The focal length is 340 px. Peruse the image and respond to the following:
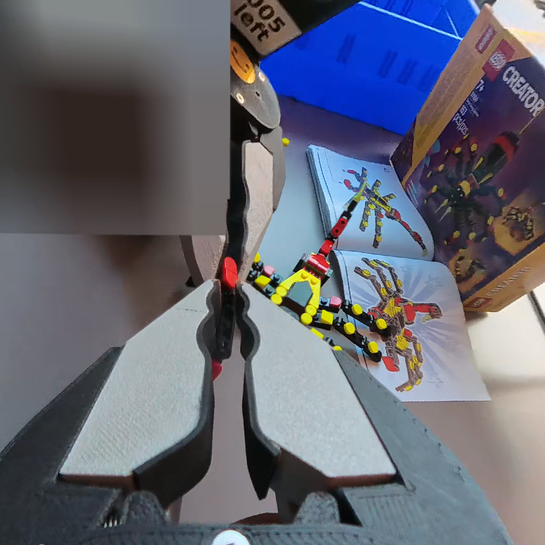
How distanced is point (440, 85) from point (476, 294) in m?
0.20

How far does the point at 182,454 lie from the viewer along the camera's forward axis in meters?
0.06

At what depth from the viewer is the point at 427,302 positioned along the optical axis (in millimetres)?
297

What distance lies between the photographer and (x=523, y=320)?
0.34 m

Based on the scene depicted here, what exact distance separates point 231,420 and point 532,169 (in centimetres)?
25.6

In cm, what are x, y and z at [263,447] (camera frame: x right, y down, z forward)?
(-0.2, 3.6, 6.6)

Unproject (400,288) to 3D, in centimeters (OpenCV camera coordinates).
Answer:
(10.2, 1.6, 29.7)

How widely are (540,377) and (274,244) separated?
0.24m

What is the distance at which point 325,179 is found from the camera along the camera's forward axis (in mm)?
351

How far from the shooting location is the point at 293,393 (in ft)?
0.26

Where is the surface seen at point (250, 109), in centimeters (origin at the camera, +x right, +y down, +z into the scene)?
(-1.5, -8.9, 20.6)

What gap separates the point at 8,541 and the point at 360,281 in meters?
0.27

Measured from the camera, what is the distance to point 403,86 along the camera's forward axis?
425 mm

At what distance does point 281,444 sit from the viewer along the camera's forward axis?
2.61 inches

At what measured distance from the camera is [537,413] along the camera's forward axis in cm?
27.5

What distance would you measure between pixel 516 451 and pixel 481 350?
77 mm

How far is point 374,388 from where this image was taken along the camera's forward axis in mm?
85
